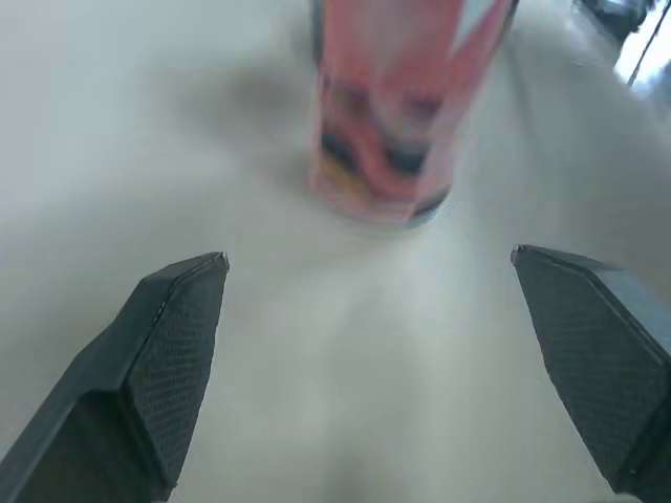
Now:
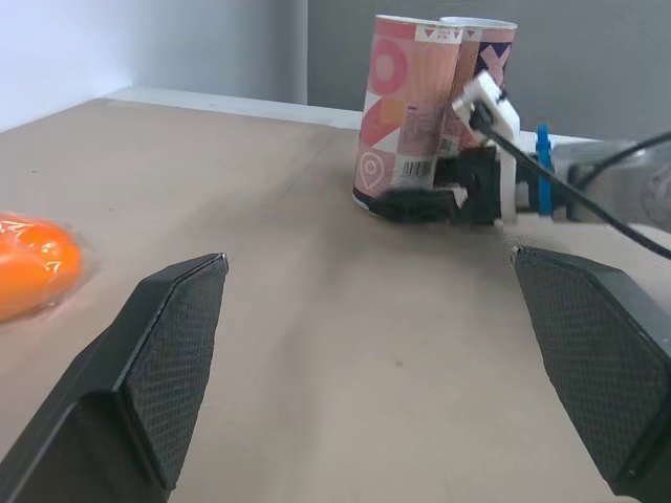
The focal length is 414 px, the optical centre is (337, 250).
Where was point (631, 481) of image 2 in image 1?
on the gripper
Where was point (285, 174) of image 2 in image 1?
out of view
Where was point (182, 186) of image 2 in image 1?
out of view
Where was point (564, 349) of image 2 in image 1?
on the gripper
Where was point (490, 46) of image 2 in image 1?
out of view
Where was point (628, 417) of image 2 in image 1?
on the gripper
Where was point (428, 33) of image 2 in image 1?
out of view
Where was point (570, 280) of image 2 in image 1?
on the gripper
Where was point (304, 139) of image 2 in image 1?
out of view
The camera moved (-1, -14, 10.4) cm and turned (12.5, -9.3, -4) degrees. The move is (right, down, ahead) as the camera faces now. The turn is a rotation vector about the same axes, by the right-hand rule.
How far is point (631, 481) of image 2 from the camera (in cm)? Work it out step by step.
Match in image 1: it moves with the camera, so can't triangulate
Depth by eye ≈ 6.3 cm
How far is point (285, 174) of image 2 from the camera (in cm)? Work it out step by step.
Match in image 1: out of view, so can't triangulate
Depth by eye ≈ 42.5 cm
